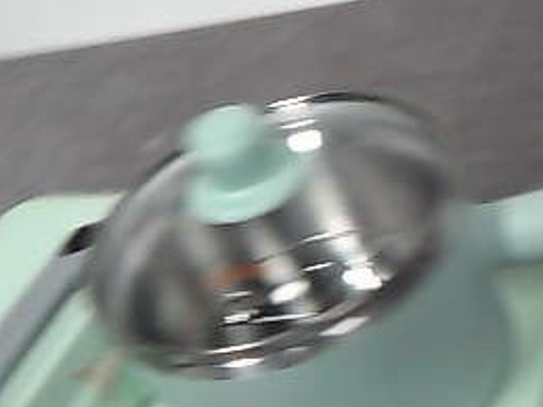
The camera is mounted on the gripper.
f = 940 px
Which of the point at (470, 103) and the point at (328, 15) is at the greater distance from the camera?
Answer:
The point at (328, 15) is the more distant one.
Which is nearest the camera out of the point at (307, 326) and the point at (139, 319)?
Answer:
Looks like the point at (307, 326).
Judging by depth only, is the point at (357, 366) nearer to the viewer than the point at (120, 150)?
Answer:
Yes.
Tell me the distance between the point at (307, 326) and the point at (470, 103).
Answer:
Somewhere around 371 millimeters.
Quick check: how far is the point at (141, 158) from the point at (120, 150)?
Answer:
About 32 millimeters, straight-line.
